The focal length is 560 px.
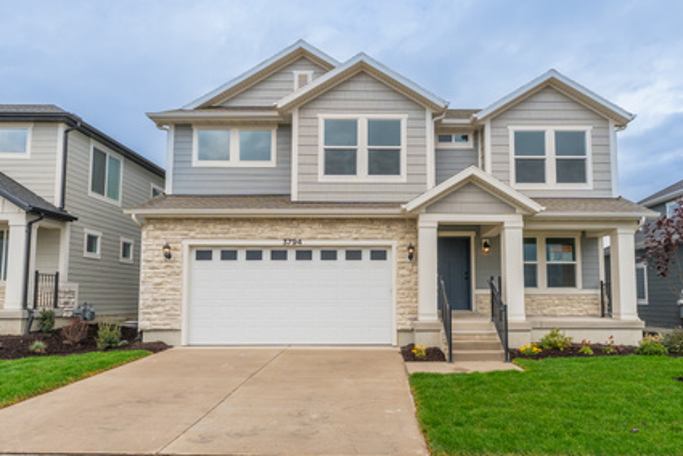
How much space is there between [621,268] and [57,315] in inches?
541

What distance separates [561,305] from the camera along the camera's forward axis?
1327cm

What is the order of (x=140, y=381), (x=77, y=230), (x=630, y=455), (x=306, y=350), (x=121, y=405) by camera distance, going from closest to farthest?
(x=630, y=455) < (x=121, y=405) < (x=140, y=381) < (x=306, y=350) < (x=77, y=230)

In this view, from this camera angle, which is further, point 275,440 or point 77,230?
point 77,230

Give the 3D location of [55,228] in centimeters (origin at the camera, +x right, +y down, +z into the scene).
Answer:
(-768, -2, 1570)

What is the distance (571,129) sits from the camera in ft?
42.9

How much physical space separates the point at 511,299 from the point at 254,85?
27.3 feet

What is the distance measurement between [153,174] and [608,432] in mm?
18207

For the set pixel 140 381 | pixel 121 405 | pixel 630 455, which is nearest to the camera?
pixel 630 455

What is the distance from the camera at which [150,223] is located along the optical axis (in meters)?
12.7

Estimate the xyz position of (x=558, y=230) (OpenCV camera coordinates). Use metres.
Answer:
(5.19, 0.05, 12.96)

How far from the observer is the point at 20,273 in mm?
13843

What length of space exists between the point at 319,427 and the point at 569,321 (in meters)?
7.64

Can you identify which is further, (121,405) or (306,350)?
(306,350)

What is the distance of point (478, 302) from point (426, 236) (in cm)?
270

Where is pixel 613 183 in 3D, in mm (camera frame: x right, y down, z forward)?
(6586, -1072, 12974)

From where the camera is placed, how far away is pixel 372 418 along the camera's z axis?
21.8 feet

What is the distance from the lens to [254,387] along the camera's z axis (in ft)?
27.6

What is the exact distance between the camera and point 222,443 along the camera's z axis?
5800mm

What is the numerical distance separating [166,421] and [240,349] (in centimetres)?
552

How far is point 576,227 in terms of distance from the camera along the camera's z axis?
12402 mm

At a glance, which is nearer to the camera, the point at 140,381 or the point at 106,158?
the point at 140,381

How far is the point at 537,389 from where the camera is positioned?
7575 mm
